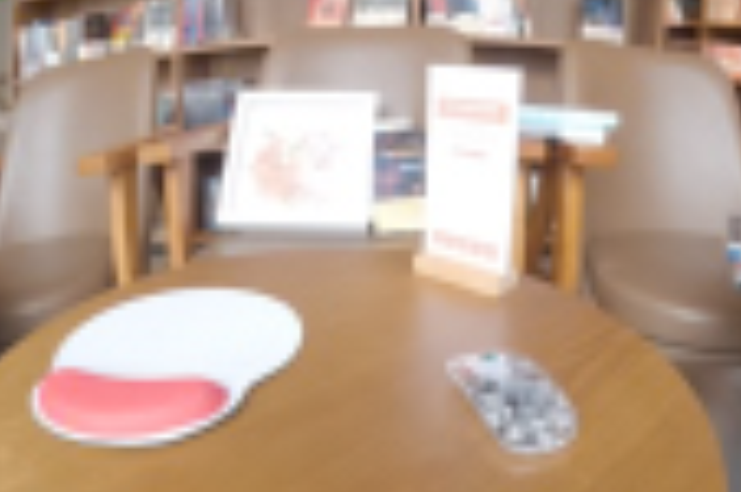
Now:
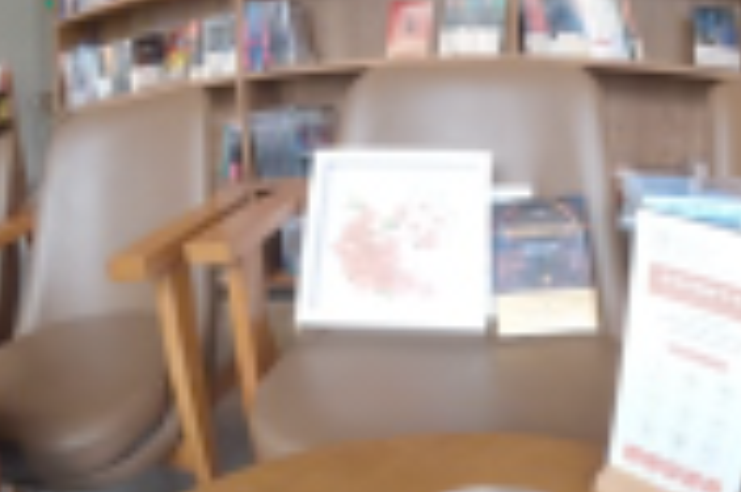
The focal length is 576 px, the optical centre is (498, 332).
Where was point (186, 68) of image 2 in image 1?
[129, 43]
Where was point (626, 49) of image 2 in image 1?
[515, 27]
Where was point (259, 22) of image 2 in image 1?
[195, 3]
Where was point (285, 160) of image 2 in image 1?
[212, 120]
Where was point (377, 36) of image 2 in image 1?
[297, 17]
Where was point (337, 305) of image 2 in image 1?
[250, 210]
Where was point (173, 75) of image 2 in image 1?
[117, 49]
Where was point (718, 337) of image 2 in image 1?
[480, 136]
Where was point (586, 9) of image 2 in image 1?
out of view
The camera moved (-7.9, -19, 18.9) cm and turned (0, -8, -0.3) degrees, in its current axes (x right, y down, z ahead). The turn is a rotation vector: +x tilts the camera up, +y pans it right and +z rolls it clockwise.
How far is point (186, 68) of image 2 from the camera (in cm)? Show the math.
In image 1: (129, 43)
Lens distortion: too large to triangulate
Estimated depth ≈ 168.6 cm
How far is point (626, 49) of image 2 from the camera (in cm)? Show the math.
In image 1: (515, 27)
Lens distortion: too large to triangulate
Estimated depth ≈ 161.9 cm
